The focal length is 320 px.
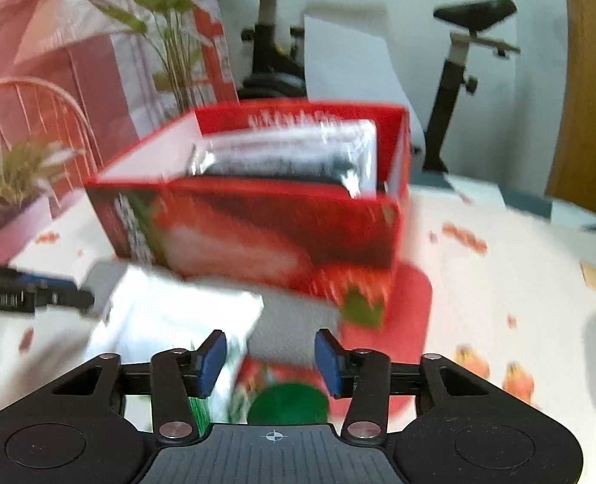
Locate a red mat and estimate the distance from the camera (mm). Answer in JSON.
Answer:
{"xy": [406, 304], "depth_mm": 283}

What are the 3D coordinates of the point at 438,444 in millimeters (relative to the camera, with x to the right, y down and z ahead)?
(28, 38, 48)

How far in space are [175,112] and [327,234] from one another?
69.8cm

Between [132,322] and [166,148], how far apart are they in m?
0.244

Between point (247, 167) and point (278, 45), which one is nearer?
point (247, 167)

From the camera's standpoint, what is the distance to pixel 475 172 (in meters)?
1.131

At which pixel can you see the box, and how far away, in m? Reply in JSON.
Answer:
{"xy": [269, 227], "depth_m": 0.230}

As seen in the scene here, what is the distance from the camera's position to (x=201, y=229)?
255 millimetres

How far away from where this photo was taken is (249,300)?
0.258m

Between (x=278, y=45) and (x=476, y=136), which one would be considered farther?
(x=476, y=136)

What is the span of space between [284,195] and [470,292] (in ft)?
0.697

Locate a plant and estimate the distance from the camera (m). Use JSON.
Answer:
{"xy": [166, 39], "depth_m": 0.630}

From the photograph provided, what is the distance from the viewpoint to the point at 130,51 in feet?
1.823

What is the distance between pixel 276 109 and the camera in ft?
1.323

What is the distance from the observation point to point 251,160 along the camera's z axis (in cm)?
40.2

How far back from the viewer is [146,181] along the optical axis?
246 millimetres

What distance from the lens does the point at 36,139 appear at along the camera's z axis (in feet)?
1.372

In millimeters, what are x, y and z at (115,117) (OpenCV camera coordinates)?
(-391, -282, 579)

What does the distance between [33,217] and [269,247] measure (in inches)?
20.33

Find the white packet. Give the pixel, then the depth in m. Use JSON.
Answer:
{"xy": [174, 317], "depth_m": 0.257}

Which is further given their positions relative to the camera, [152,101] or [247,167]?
[152,101]
